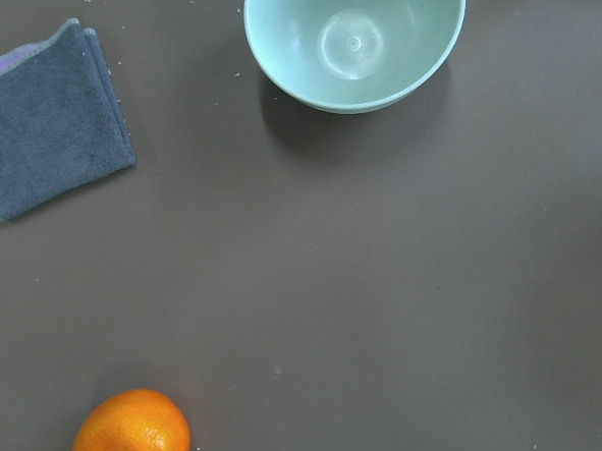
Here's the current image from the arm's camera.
Query: The surface at [311, 102] from the surface at [461, 72], distance?
Result: approx 12.2 cm
Query: The surface at [461, 72]: less than 20 cm from camera? Return a boolean.
Result: False
Query: How far back from the lens is the surface at [311, 102]?
Result: Looks like 28.1 cm.
Query: How far from the surface at [318, 127] is the surface at [322, 123]?
Result: Roughly 0.4 cm.
Query: how about the surface at [480, 330], is it farther than 75 cm from the camera
Return a boolean.
Result: False
Query: Depth to the surface at [318, 127], please.
Result: Approximately 34.1 cm.
